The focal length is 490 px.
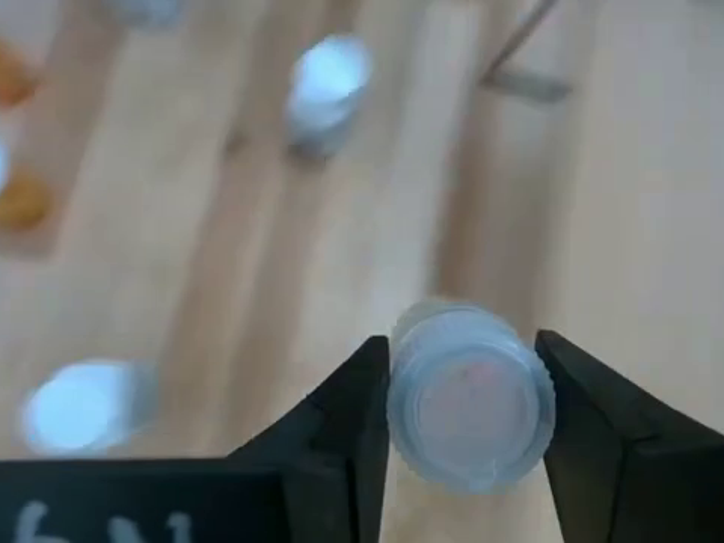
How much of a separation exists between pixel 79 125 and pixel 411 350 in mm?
371

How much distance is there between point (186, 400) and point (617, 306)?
1.186ft

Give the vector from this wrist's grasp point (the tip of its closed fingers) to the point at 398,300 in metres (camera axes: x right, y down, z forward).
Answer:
(0.011, 0.004, 0.280)

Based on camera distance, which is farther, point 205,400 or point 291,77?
point 291,77

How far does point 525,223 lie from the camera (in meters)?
0.42

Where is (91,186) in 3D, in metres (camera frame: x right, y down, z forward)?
(-0.193, -0.061, 0.365)

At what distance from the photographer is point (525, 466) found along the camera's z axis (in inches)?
3.41

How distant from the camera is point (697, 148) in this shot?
457mm

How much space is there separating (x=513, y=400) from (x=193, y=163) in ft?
1.14

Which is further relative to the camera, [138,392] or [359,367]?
[138,392]

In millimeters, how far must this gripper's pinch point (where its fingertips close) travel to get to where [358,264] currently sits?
281

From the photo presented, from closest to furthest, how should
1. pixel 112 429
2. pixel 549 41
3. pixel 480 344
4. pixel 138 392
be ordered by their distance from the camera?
pixel 480 344 → pixel 112 429 → pixel 138 392 → pixel 549 41

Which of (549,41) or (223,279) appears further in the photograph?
(549,41)

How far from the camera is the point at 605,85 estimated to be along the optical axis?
0.45 meters

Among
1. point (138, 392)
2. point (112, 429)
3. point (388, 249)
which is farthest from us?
point (388, 249)

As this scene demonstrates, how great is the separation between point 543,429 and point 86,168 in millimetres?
378

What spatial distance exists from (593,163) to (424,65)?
178 mm

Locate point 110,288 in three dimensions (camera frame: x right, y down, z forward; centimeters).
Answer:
(-17.5, 1.2, 35.7)

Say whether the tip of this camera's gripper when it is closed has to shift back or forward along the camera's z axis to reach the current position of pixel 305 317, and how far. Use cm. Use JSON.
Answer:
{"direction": "forward", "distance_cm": 26.7}

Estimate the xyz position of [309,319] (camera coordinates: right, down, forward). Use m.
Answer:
(-0.038, 0.036, 0.375)

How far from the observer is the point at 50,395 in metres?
0.27

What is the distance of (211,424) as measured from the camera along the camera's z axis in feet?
1.16

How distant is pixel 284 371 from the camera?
36.7 centimetres

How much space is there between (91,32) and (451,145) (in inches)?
11.42

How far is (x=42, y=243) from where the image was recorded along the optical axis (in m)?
0.35

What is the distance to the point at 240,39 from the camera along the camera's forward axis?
0.40 m

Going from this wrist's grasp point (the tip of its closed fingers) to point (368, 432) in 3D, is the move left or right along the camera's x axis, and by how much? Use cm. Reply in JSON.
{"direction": "left", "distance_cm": 1.8}
